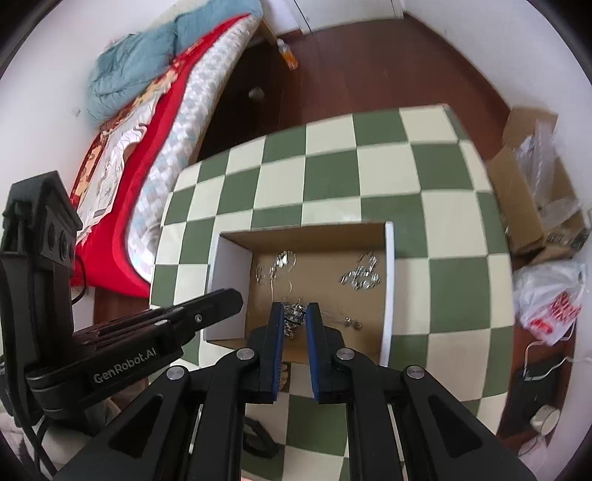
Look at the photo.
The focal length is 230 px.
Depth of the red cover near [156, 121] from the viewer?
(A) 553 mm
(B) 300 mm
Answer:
(A) 553 mm
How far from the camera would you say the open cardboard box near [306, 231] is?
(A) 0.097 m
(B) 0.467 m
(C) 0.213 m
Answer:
(C) 0.213 m
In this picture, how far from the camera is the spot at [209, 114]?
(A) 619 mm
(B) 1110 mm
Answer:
(A) 619 mm
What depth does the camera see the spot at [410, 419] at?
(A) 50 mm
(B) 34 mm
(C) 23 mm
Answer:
(A) 50 mm
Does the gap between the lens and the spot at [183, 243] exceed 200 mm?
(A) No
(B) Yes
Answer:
(B) Yes
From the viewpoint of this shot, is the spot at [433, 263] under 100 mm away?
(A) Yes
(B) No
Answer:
(B) No
